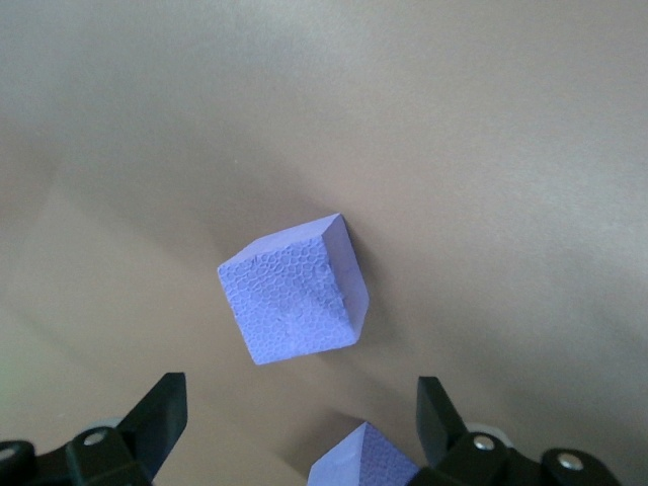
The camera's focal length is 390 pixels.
Q: Checking: how far is the spot at pixel (x=143, y=51) from the spot at pixel (x=499, y=100) in millimeters? No need to be exact.
A: The straight-line distance between the spot at pixel (x=143, y=51) and the spot at pixel (x=499, y=100) is 212mm.
Q: Which would the camera see as farther away: the spot at pixel (x=499, y=100) or the spot at pixel (x=24, y=156)?
A: Measured from the camera, the farther of the spot at pixel (x=499, y=100) and the spot at pixel (x=24, y=156) is the spot at pixel (x=24, y=156).
Q: depth from camera for the spot at pixel (x=143, y=51)
Use millimeters. No need to be exact.
A: The camera is separated from the spot at pixel (x=143, y=51) by 239mm.
